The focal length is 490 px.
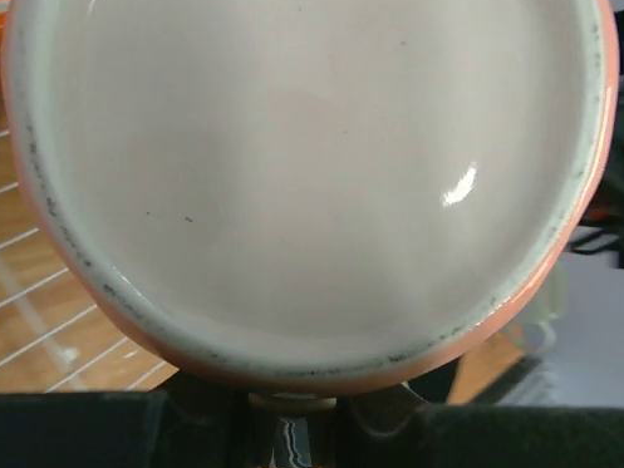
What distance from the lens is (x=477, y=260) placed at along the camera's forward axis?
0.063 m

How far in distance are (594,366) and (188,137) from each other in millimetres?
855

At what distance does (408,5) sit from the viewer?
66 millimetres

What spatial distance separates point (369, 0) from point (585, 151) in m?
0.034

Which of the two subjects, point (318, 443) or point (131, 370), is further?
point (131, 370)

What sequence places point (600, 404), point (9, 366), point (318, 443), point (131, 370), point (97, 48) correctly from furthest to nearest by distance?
1. point (600, 404)
2. point (131, 370)
3. point (9, 366)
4. point (318, 443)
5. point (97, 48)

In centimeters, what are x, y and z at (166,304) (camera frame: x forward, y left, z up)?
(6.1, 1.8, -0.9)

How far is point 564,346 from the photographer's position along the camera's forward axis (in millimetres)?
780

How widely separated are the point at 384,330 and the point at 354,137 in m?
0.025

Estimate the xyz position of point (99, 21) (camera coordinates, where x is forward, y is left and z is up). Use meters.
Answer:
(0.061, 0.026, 0.026)

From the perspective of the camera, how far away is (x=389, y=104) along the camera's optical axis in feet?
0.207

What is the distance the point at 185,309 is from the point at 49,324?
28.3 centimetres

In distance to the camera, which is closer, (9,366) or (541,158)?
(541,158)

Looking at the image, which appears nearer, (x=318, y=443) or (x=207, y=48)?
(x=207, y=48)

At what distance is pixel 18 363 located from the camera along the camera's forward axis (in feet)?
0.928

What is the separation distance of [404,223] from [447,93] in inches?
0.71

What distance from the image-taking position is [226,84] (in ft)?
0.202

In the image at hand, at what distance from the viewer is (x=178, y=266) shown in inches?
2.41

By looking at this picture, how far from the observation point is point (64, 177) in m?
0.060

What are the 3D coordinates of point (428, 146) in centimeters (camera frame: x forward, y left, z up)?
(6.3, -1.5, 1.1)

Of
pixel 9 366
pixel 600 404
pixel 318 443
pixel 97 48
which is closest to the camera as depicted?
pixel 97 48

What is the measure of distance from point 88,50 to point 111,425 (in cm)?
4.8

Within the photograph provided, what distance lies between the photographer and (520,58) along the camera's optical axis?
67mm
